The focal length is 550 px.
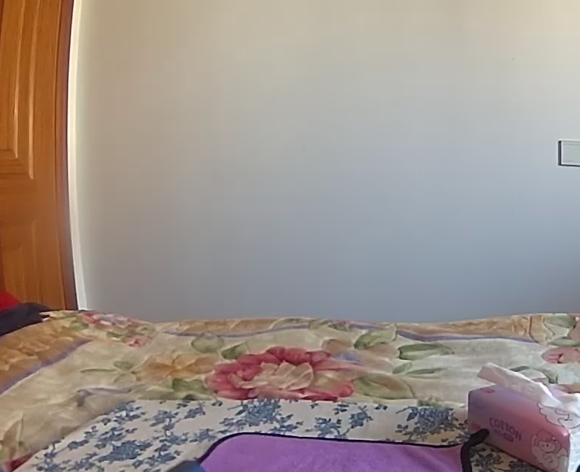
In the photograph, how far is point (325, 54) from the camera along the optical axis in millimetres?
1922

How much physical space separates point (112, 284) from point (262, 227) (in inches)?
28.55

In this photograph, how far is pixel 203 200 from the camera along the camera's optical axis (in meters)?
2.102

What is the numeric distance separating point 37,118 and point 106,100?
0.302 meters

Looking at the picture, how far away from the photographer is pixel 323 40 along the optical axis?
75.54 inches

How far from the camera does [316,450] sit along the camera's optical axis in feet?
1.930

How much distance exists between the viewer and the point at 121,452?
611mm

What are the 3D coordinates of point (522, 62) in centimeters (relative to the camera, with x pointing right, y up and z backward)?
(76.4, 62.7, -172.0)

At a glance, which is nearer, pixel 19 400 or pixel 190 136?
pixel 19 400

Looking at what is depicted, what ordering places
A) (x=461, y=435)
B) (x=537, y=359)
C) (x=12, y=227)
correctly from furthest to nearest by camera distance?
(x=12, y=227)
(x=537, y=359)
(x=461, y=435)

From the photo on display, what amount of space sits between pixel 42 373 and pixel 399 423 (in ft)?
2.142

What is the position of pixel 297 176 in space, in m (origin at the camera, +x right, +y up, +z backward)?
(0.022, 0.214, -1.984)

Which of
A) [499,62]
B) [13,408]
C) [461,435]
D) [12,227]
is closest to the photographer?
[461,435]

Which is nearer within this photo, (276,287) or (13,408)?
(13,408)

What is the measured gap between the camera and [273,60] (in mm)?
1979

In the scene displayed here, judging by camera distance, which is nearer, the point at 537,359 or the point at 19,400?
the point at 19,400

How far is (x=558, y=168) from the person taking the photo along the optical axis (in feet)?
5.605

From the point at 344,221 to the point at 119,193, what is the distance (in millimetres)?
944

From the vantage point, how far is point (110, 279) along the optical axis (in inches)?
89.00

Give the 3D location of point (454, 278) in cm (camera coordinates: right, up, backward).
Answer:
(56.3, -14.0, -183.8)

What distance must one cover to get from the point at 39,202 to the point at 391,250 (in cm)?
139.0

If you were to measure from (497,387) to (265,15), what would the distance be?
175.4 centimetres

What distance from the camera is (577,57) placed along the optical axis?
166.0 centimetres
